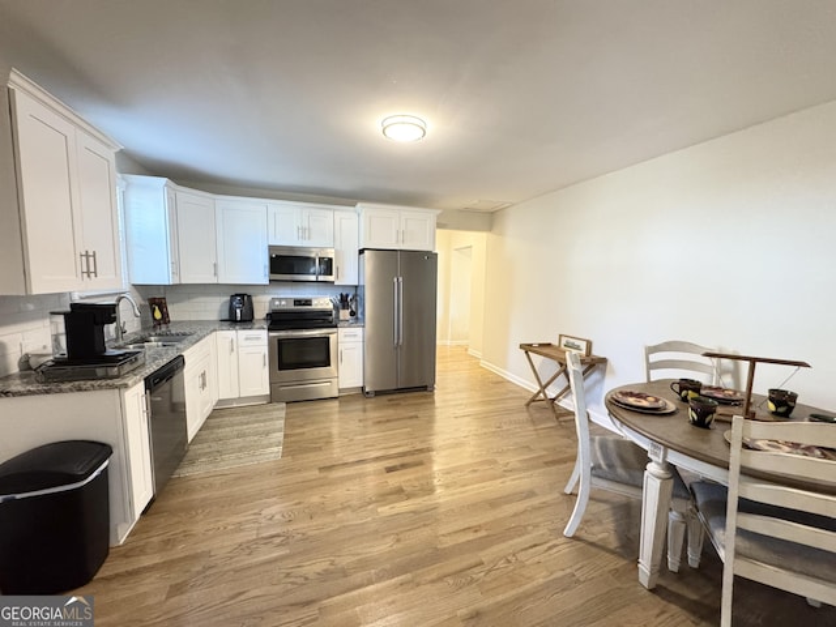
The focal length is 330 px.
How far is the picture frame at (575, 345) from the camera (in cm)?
369.6
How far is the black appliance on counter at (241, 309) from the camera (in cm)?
399.4
